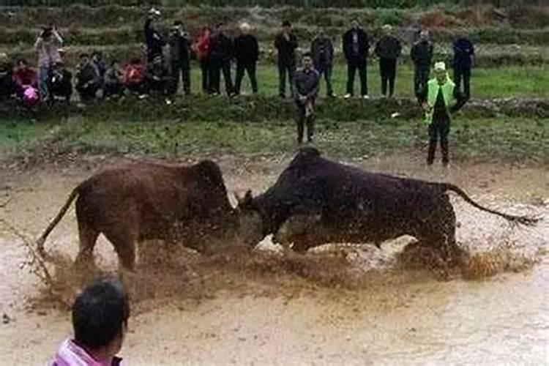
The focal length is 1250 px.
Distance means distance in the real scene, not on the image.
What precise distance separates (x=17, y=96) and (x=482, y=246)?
11405 millimetres

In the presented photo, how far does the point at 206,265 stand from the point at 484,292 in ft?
8.99

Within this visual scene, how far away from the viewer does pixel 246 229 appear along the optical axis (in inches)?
498

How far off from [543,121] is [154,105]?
271 inches

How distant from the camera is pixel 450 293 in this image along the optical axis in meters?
12.0

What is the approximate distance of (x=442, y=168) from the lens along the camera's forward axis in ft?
58.5

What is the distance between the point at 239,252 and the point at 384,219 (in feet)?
5.07

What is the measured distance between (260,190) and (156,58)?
747cm

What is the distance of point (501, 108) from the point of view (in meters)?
22.5

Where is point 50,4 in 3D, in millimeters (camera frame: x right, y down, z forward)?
(-6536, -5192, 36406)

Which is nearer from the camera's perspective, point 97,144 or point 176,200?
point 176,200

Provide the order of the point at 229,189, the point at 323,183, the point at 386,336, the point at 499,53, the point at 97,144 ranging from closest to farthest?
1. the point at 386,336
2. the point at 323,183
3. the point at 229,189
4. the point at 97,144
5. the point at 499,53

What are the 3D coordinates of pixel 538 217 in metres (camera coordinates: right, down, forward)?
(3.13, 0.40, 14.84)

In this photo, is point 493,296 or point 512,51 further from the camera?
point 512,51

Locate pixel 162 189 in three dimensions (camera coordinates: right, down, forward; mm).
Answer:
(-1090, 61, 12203)

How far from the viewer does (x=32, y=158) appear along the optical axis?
18828 millimetres

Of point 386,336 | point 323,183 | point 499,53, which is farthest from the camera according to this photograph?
point 499,53

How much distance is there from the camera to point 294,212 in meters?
12.7

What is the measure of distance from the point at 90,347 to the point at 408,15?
3139 cm

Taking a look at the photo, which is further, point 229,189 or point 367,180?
point 229,189

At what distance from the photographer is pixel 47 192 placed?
1656 cm

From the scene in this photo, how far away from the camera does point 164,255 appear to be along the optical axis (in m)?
12.5

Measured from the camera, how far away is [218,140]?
66.0 feet
